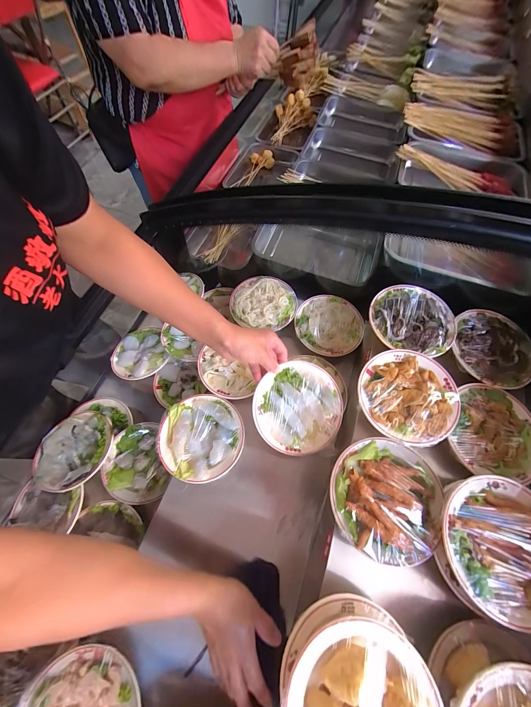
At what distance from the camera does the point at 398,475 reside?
367 mm

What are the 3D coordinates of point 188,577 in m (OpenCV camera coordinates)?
(-0.100, 0.291, 0.342)

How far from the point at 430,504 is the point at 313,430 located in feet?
0.602

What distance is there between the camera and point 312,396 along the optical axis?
17.76 inches

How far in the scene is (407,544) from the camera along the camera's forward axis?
1.086ft

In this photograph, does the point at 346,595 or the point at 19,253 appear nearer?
the point at 19,253

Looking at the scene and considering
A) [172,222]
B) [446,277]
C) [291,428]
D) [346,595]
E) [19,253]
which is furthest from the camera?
[172,222]

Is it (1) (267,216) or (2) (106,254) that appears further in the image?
(1) (267,216)

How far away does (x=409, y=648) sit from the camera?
0.899 feet

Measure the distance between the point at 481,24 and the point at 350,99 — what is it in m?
1.171

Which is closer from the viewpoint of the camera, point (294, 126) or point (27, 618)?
point (27, 618)

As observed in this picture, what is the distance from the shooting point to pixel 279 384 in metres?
0.450

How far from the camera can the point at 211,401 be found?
19.82 inches

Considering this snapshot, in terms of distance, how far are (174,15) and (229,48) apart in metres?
0.135

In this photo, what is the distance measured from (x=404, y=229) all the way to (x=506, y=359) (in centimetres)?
28.5

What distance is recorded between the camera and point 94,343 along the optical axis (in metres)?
0.664

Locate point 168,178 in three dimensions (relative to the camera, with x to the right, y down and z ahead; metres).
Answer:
(-0.317, -0.568, 0.856)

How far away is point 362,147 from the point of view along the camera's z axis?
2.940 ft

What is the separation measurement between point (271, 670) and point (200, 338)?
18.07 inches

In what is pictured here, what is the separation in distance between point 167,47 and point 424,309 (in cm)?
86.5

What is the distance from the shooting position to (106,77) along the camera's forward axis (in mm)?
697

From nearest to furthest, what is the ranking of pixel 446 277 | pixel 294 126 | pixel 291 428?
pixel 291 428 → pixel 446 277 → pixel 294 126

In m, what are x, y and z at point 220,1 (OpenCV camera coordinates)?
(-0.130, -1.012, 0.755)
